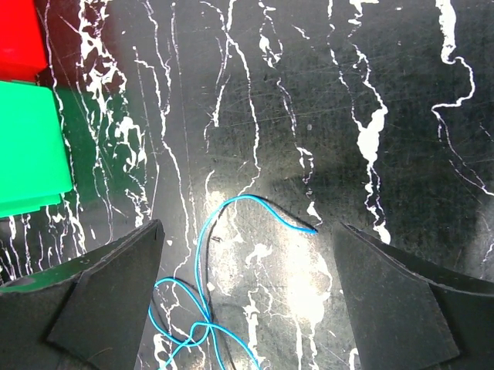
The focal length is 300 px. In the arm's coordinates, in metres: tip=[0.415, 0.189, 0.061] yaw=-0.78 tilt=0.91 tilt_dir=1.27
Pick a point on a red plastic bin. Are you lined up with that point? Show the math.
Red plastic bin: pixel (23, 59)
Where the gripper would land, going straight down: (285, 212)
Offset right in the picture ≈ -0.244 m
Offset up in the picture ≈ 0.126 m
Picture right, in the arm's axes = (cos(yaw), sin(yaw)) = (cos(-0.78), sin(-0.78)) = (0.711, -0.703)
Picture up, in the arm's axes = (-sin(yaw), cos(yaw)) = (0.703, 0.711)
Move = offset right * picture right + offset up * picture up = -0.244 * (0.711, -0.703) + 0.126 * (0.703, 0.711) = (-0.085, 0.261) m
New position = tip + move = (0.415, 0.189) + (-0.085, 0.261) = (0.330, 0.450) m
Length of the move = sqrt((-0.085)^2 + 0.261^2) = 0.274 m
Lined up (within 0.02 m)? 0.274 >= 0.02, so no
